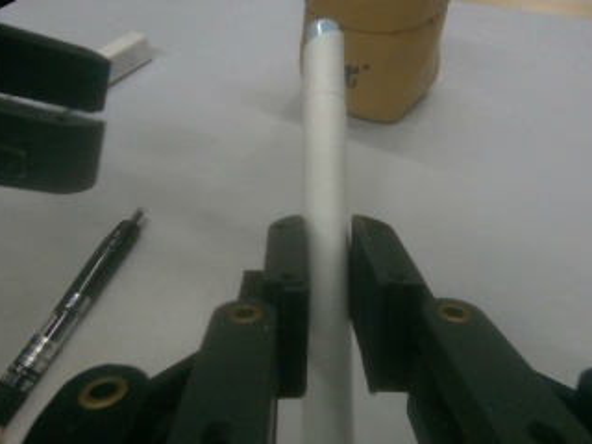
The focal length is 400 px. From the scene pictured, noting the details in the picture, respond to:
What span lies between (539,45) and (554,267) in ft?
0.63

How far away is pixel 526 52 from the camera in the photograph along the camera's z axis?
11.10 inches

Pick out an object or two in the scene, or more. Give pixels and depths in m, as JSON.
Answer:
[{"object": "white pen", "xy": [326, 167], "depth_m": 0.091}]

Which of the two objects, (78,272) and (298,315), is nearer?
(298,315)

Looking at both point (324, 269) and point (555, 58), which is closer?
point (324, 269)

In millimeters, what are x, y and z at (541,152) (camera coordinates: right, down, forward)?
(134, -38, 220)

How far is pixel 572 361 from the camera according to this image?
15.1 centimetres

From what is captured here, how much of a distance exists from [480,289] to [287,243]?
123 millimetres

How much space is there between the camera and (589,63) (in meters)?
0.27

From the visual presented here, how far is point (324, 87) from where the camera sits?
0.10 meters

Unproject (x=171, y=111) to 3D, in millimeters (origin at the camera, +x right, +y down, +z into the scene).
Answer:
(-87, -76, 278)

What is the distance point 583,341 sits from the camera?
156 mm

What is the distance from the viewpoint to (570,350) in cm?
15.4

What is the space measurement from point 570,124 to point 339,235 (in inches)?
8.43

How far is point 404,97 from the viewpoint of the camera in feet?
0.76

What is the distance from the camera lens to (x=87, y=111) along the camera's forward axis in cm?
16.8

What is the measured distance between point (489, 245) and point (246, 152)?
0.466 ft

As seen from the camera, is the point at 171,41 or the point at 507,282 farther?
the point at 171,41
